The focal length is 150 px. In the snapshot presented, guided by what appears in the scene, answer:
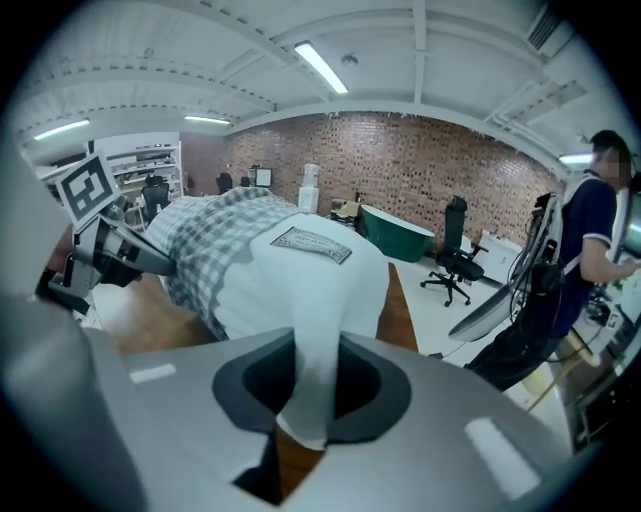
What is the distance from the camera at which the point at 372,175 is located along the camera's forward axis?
8.406 feet

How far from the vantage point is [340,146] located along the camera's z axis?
2.583 metres

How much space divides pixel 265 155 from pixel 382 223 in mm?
3141

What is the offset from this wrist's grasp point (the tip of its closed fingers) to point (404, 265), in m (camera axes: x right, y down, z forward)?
(1.302, 0.121, 2.080)

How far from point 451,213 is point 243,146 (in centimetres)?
473.6

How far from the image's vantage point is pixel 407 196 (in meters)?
2.441

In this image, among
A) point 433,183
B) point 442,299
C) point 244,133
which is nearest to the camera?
point 442,299

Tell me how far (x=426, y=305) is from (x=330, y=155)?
298.5cm

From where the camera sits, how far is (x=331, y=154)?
270.3 centimetres

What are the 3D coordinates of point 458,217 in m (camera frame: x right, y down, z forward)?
(1.670, -0.446, 1.454)

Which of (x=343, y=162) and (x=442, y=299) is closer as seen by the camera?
(x=442, y=299)

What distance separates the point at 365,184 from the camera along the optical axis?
8.752ft

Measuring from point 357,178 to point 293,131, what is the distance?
5.827 feet

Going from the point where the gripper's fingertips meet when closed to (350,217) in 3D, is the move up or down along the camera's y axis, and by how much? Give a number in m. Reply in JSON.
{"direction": "up", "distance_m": 0.705}

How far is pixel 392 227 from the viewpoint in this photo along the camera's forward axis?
217.4 centimetres

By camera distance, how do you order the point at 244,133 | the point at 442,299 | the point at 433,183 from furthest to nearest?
the point at 244,133 > the point at 433,183 > the point at 442,299

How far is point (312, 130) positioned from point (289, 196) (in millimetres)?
1518

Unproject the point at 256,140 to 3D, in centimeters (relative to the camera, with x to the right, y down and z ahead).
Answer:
(-159.1, -287.3, 317.4)

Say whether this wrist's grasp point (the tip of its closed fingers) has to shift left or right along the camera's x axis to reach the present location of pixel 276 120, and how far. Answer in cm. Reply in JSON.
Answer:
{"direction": "left", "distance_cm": 99.5}

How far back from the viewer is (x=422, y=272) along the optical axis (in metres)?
2.048

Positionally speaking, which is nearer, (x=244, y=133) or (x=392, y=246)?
(x=392, y=246)

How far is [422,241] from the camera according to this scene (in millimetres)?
2090

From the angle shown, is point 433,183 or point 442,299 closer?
point 442,299

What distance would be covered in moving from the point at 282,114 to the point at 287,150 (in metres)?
0.930

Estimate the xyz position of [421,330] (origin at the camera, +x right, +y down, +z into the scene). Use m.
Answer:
(0.900, 0.682, 1.137)

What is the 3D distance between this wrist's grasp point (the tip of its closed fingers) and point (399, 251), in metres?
2.519

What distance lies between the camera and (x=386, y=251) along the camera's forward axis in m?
2.385
